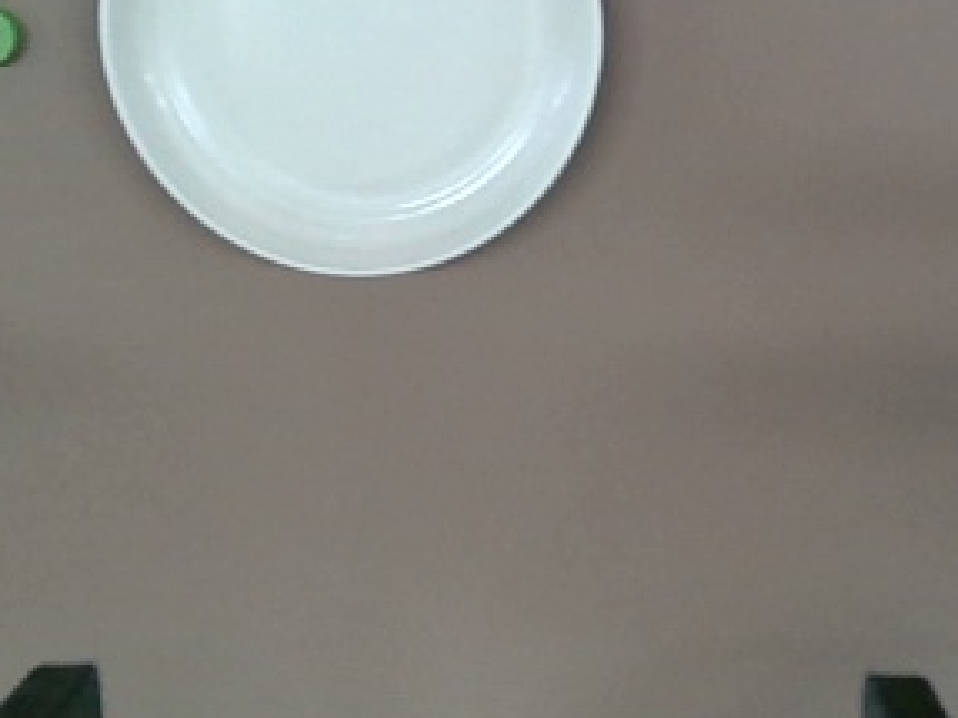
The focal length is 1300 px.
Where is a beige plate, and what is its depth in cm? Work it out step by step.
Position in the image: (352, 28)
Endpoints: (98, 28), (602, 28)
Apparent size = 602 − 98 = 504 px
Physical size ≈ 20.0 cm
Depth = focal length × physical size / apparent size = 1300 × 20.0 / 504 = 51.6 cm
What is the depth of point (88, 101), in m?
0.544
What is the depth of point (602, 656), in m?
0.622
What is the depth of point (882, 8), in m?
0.545
